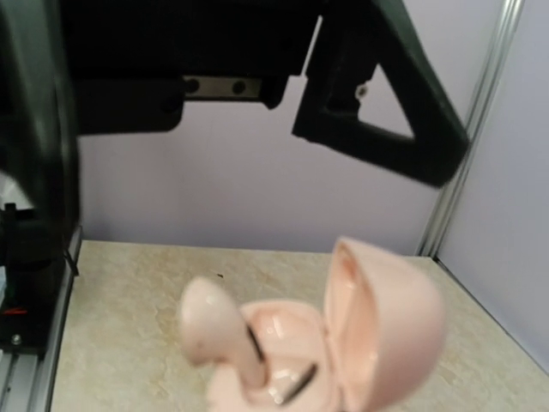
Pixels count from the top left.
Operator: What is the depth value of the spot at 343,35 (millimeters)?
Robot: 144 millimeters
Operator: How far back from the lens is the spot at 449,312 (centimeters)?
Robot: 73.1 centimeters
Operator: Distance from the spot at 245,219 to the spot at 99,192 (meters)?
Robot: 0.272 meters
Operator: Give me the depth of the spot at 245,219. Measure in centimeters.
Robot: 82.4 centimeters
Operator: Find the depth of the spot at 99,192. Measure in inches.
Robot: 28.6 inches
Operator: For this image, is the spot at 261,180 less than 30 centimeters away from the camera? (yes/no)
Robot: no
